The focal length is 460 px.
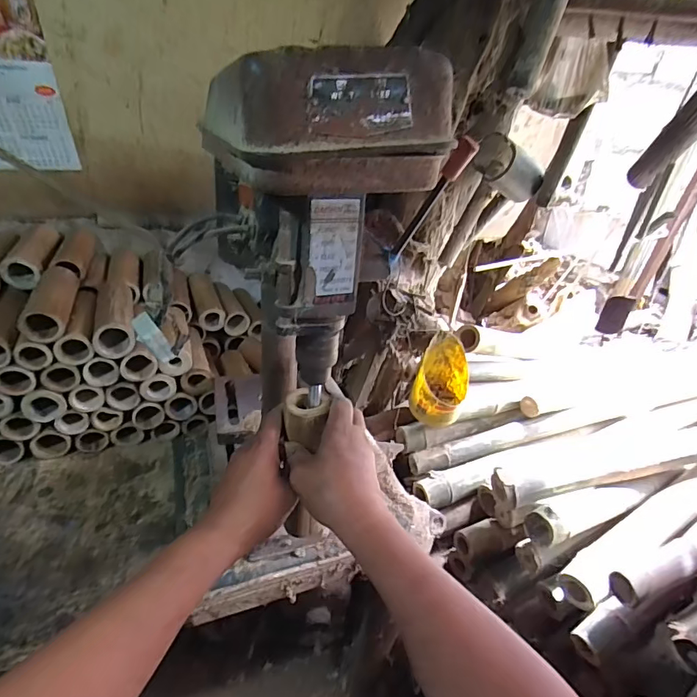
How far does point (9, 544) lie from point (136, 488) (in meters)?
0.17

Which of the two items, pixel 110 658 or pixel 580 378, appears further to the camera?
pixel 580 378

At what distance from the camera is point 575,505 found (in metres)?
0.86

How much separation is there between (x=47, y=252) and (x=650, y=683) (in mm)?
1170

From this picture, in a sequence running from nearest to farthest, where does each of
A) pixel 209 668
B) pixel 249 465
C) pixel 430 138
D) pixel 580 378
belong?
pixel 430 138 → pixel 249 465 → pixel 209 668 → pixel 580 378

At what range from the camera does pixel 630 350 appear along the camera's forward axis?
1647 mm

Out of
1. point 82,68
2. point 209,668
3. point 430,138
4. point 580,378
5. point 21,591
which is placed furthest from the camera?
point 580,378

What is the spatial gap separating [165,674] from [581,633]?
2.560ft

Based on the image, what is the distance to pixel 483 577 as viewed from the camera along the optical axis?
84.2cm

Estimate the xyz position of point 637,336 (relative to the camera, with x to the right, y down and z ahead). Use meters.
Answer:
(1.253, -0.052, 1.974)

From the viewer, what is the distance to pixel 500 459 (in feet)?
3.01

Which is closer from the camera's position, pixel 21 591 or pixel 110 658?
pixel 110 658

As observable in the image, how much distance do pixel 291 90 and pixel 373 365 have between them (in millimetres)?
643

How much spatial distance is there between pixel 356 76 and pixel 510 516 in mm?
774

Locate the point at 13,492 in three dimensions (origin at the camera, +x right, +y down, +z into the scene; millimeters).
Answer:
(-512, 220, 696)

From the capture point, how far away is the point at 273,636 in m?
0.92

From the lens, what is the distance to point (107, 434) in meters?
0.79

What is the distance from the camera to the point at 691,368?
1.38 m

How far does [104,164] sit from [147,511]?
65.0 cm

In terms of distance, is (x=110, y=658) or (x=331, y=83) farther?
(x=110, y=658)

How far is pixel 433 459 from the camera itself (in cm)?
92.3

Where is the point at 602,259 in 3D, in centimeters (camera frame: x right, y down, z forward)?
(109.5, -38.3, 196.7)

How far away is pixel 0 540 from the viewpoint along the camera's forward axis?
0.63 m
